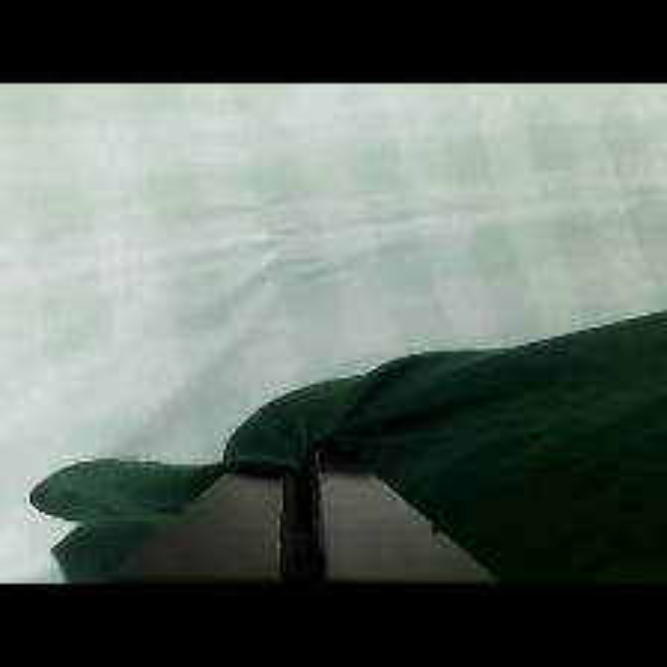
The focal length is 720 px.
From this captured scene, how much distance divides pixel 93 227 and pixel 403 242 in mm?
218

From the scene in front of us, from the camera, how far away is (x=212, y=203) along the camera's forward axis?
495mm

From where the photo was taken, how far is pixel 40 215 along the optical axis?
0.462 meters

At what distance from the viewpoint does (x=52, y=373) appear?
0.440 meters

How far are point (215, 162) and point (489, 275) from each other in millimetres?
218

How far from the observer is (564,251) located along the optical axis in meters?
0.562

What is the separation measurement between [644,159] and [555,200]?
10.3 centimetres

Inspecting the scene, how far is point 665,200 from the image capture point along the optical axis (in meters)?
0.602

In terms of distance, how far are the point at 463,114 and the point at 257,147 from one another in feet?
0.570

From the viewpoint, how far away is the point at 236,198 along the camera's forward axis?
0.501m

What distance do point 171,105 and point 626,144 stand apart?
38.0cm

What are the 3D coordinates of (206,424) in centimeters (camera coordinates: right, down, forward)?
(-6.6, 5.1, 45.7)

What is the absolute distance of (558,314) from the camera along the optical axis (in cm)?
54.6

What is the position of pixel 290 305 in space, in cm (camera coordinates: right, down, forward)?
(-1.4, -2.7, 49.2)

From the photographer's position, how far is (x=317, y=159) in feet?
1.723

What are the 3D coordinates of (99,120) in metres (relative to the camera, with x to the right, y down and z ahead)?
(-0.144, -0.154, 0.488)

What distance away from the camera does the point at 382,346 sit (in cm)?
50.2

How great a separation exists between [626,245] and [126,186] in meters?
0.393
